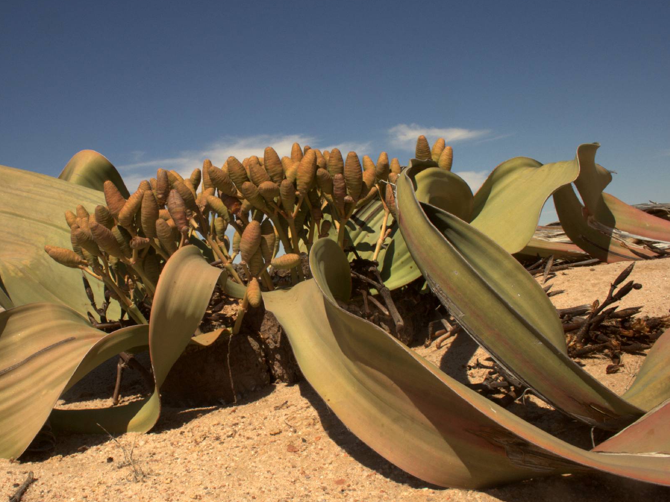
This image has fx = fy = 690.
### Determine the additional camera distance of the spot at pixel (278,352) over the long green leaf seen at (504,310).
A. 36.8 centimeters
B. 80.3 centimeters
A. 36.8 centimeters

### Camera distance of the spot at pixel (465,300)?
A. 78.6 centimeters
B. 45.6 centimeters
A. 78.6 centimeters

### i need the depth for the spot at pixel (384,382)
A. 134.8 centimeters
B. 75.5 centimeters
B. 75.5 centimeters

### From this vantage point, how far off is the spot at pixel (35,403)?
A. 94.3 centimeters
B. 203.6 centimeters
A. 94.3 centimeters

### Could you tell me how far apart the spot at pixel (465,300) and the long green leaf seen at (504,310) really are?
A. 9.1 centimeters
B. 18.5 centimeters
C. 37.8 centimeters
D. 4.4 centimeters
D. 4.4 centimeters

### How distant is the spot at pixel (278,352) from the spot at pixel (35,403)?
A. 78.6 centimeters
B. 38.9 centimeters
B. 38.9 centimeters

